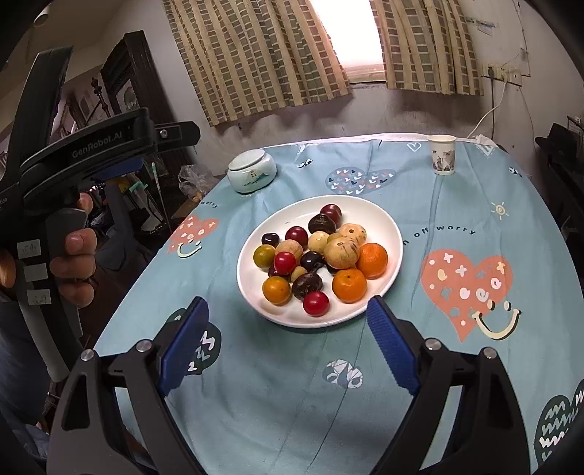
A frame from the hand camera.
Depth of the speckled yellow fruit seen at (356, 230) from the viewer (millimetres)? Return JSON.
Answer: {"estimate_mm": 326}
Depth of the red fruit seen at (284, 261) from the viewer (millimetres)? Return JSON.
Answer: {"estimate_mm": 304}
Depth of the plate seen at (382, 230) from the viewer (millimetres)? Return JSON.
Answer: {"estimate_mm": 330}
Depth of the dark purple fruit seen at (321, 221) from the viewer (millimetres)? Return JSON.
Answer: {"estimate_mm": 350}
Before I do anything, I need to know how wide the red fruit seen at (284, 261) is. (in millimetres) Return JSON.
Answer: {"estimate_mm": 32}
